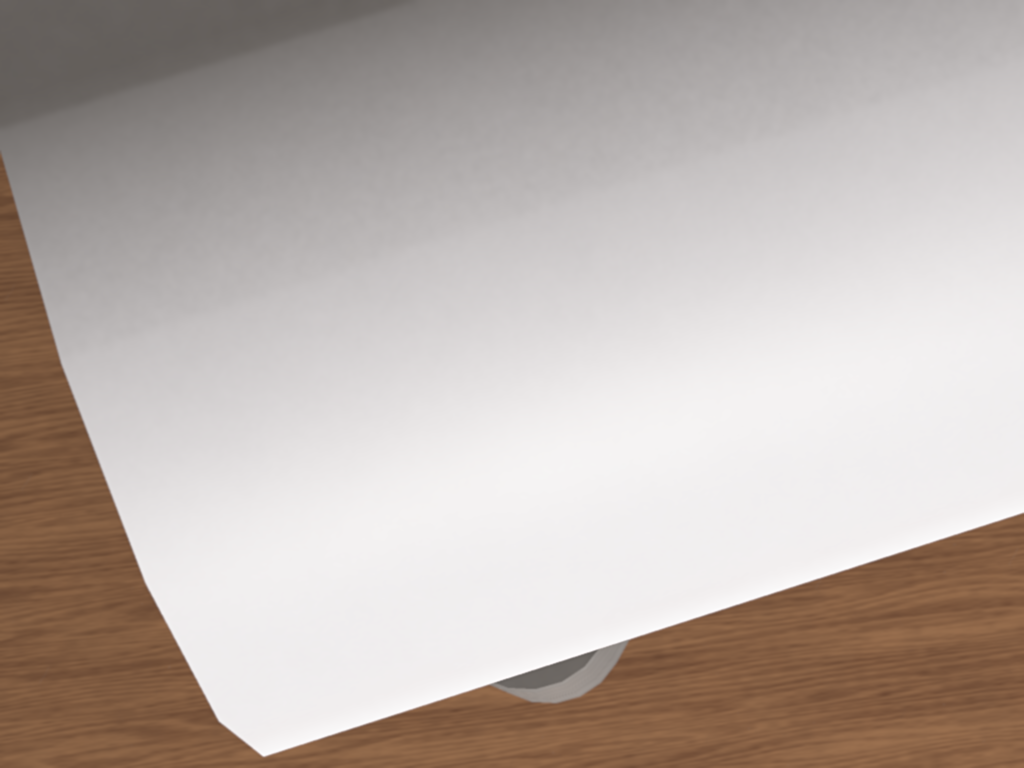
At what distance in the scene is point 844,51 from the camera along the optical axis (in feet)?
0.59

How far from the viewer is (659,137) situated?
0.18m

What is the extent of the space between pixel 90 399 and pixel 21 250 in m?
1.54

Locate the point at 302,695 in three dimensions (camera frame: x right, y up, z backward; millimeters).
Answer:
(-22, -33, -200)

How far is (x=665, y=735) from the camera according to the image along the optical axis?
1600 millimetres

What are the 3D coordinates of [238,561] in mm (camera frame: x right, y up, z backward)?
(-27, -17, -184)

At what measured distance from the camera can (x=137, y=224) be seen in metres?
0.18

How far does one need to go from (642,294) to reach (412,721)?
145.6cm

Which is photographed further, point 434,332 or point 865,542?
point 865,542

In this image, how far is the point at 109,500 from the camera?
5.345ft

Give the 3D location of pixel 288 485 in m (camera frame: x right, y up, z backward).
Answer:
(-0.022, -0.010, -0.182)

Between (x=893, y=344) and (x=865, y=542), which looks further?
(x=865, y=542)

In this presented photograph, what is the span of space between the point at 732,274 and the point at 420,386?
0.03m

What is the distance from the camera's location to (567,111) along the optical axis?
0.18m

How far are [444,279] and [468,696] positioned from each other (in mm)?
1454

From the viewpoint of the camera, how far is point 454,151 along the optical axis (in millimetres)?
178

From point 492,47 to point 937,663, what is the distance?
1.50 meters

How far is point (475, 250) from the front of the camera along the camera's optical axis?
0.583 ft

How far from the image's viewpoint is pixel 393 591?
19.2cm

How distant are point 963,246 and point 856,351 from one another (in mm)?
14
